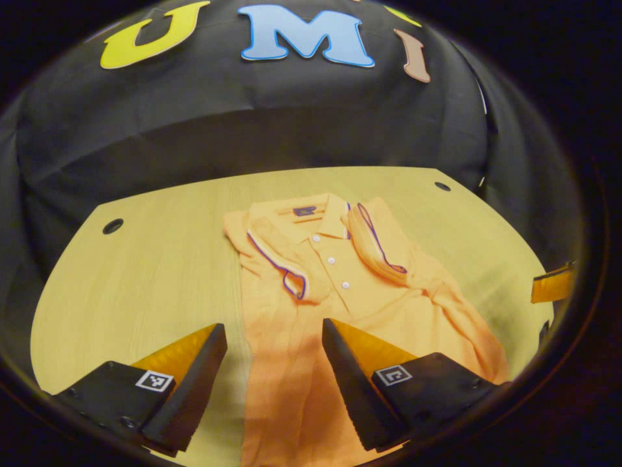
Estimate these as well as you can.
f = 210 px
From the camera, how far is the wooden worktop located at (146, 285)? ~8 inches
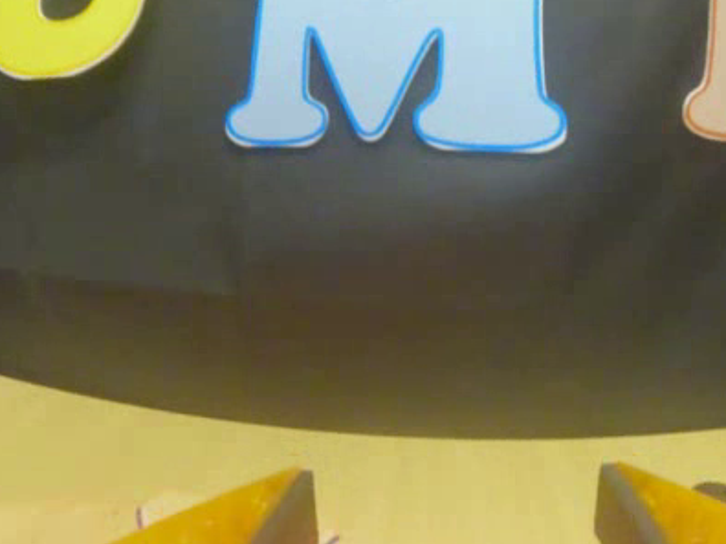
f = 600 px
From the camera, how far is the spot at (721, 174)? ~21 inches
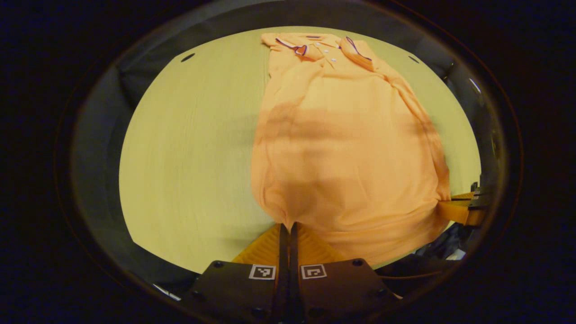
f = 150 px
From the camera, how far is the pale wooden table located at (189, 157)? ~7 inches
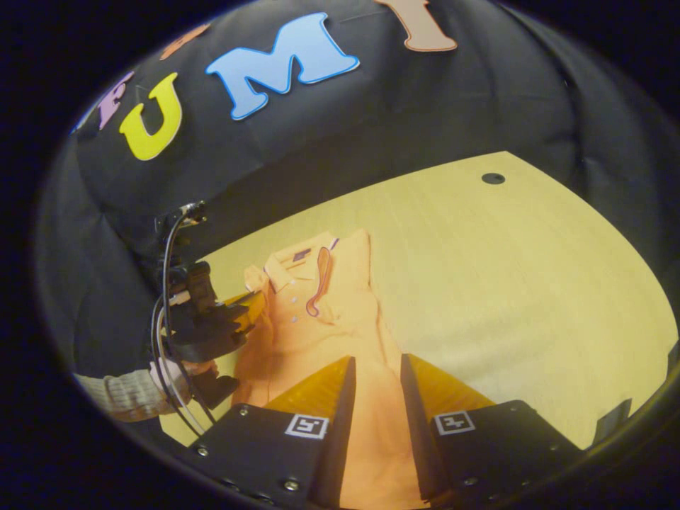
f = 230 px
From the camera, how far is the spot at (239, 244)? ~28 inches
